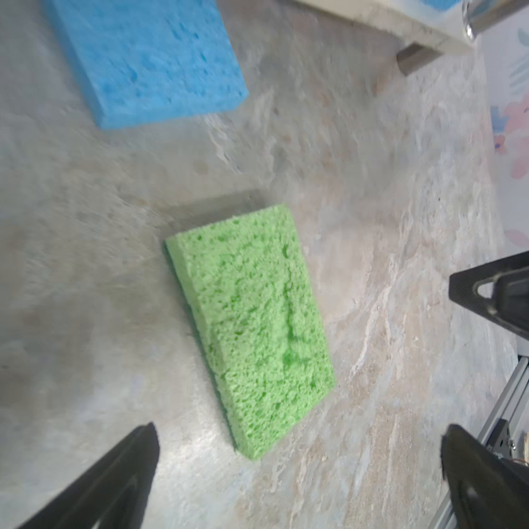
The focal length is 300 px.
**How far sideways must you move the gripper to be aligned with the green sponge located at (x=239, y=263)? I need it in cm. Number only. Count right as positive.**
-3.0

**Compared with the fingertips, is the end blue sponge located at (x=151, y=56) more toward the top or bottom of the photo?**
top

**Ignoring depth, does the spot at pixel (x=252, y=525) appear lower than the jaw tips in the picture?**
yes

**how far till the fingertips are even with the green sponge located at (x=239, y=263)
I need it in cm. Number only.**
8.1

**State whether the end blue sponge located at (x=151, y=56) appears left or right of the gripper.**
left

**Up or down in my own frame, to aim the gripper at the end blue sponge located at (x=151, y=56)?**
up

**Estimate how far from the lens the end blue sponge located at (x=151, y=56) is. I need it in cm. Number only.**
13.3

